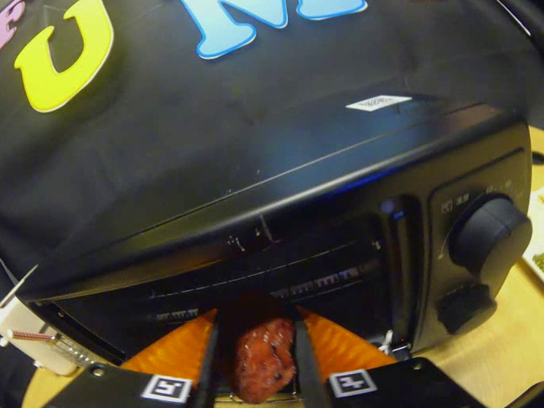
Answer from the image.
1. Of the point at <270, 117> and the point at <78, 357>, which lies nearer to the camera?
The point at <78, 357>
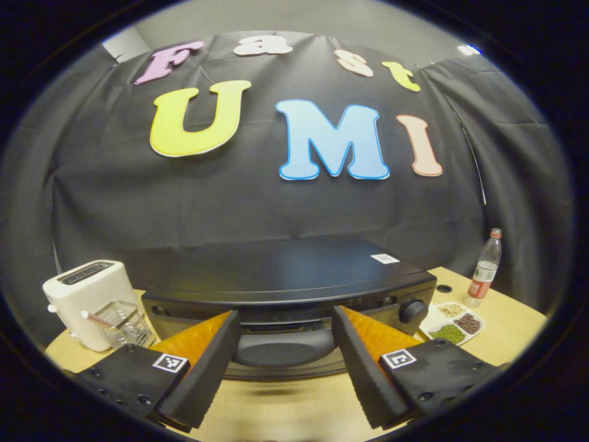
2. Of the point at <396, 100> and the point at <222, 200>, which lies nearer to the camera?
The point at <222, 200>
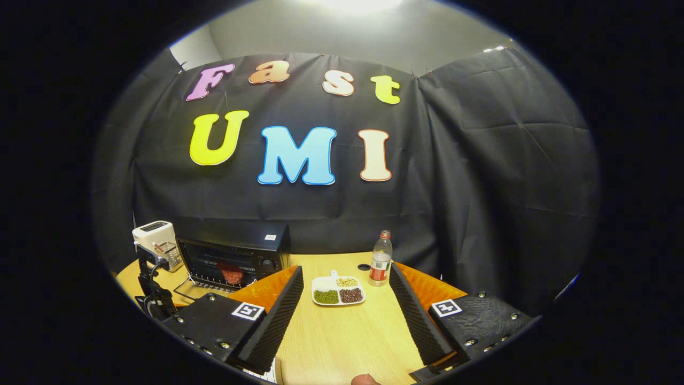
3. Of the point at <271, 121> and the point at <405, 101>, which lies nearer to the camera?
The point at <271, 121>
